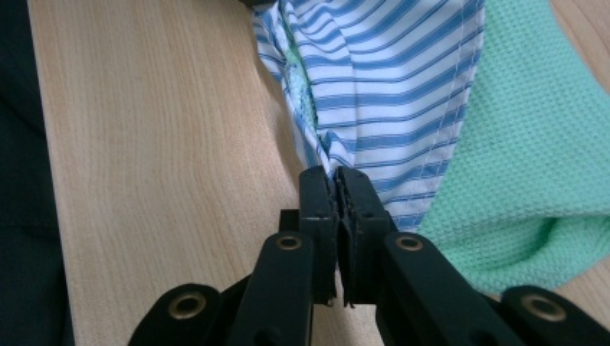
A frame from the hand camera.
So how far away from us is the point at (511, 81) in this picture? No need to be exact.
The point at (511, 81) appears at a camera distance of 12 cm.

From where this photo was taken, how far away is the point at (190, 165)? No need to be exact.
In this image, the depth of the point at (190, 165) is roughly 12 cm.

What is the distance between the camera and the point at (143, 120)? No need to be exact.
The distance from the camera to the point at (143, 120) is 12 cm.

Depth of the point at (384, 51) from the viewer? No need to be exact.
The camera is separated from the point at (384, 51) by 12 cm.

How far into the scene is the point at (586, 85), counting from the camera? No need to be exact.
In camera coordinates, the point at (586, 85) has a depth of 11 cm.

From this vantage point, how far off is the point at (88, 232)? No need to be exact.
From the lens, the point at (88, 232) is about 11 cm away.

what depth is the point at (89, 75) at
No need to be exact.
Looking through the camera, the point at (89, 75) is about 13 cm away.

